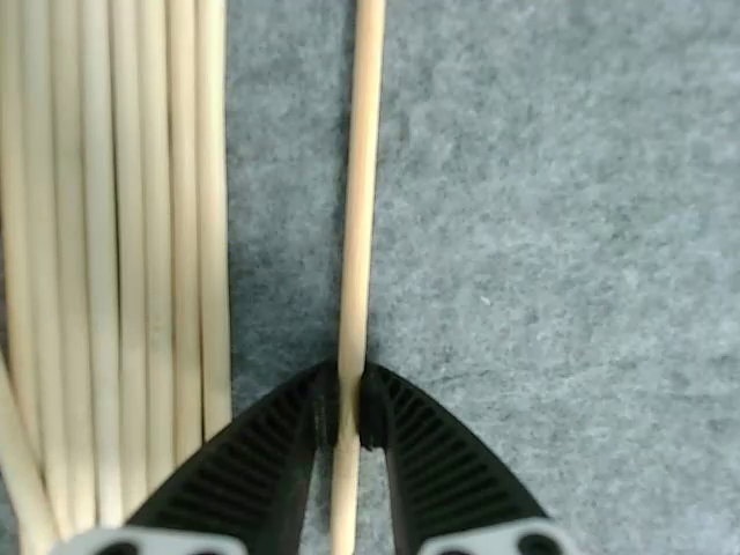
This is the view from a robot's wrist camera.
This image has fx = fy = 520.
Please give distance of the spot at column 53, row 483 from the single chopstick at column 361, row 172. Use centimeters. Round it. I'd say 11 centimeters.
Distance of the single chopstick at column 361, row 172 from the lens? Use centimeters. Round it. The camera is 13 centimeters from the single chopstick at column 361, row 172.
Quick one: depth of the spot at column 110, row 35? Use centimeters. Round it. It's 12 centimeters away.
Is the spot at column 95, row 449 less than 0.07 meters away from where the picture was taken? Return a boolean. False
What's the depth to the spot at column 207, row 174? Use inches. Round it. 5 inches, roughly.
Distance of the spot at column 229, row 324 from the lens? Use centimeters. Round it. About 15 centimeters from the camera.
